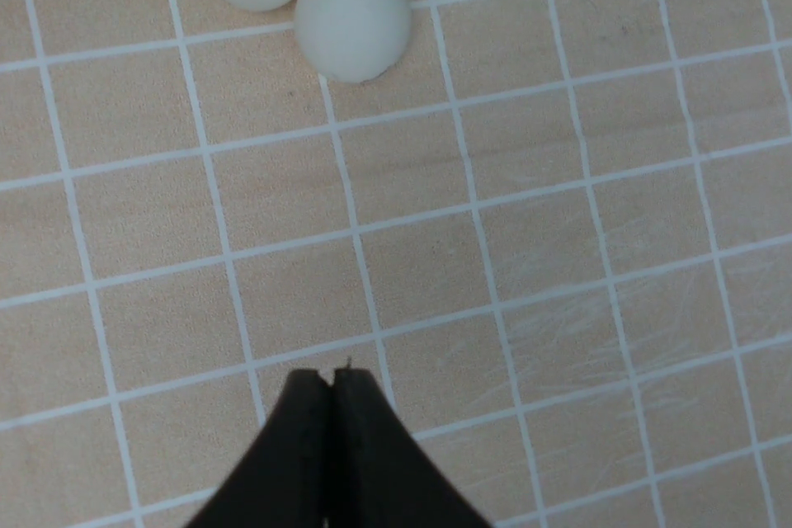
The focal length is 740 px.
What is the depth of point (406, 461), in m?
0.09
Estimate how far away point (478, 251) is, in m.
0.28
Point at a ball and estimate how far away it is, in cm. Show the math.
Location: (352, 5)
Edges: (294, 21), (411, 21)
Span in pixels = 411 - 294 = 117 px
True span ≈ 3.8 cm
Distance = focal length * true span / span in pixels = 740 * 3.8 / 117 = 24.0 cm
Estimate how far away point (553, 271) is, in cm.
28.5
